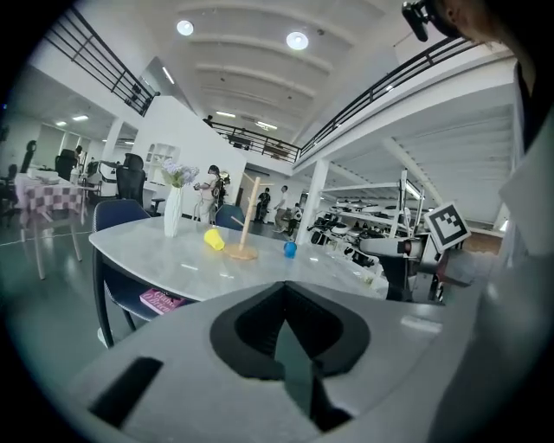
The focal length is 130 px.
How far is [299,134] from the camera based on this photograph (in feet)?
19.950

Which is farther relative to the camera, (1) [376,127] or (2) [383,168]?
(2) [383,168]

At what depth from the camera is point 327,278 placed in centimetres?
52.0

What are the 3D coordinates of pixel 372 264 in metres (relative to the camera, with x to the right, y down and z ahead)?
(2.510, 1.261, 3.052)

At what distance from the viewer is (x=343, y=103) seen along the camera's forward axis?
324.3cm

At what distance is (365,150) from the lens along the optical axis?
7.652 feet

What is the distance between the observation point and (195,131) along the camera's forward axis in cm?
293.9

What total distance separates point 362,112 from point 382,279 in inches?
93.86

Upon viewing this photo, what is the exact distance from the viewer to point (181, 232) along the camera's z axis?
0.551 meters

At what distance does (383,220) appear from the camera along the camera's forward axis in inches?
47.88

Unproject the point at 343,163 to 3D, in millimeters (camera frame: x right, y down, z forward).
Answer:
(1738, -1556, 3301)

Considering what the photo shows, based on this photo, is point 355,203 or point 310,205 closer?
point 355,203

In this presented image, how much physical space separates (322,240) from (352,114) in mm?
3070

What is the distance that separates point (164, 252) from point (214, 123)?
632.2 cm

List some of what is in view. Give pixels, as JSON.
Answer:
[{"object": "pink book", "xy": [158, 300]}]

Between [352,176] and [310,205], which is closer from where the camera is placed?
[310,205]

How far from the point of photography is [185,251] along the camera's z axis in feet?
1.334

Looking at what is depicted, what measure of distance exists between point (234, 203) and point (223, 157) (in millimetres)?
1344
